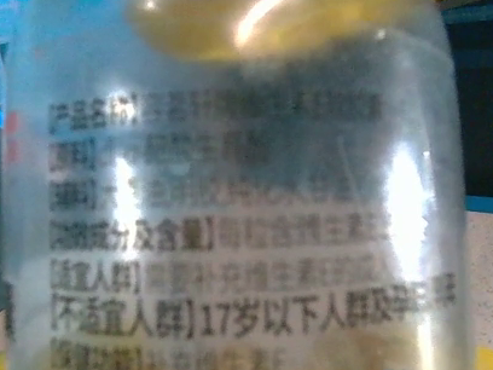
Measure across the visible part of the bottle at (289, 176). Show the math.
Real size ≈ 5.5 cm
Endpoints: (4, 182), (461, 173)
Size in pixels = √((461 - 4)² + (182 - 173)²) = 457 px
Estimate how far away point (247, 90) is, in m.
0.048
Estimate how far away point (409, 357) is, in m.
0.048
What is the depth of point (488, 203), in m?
0.624
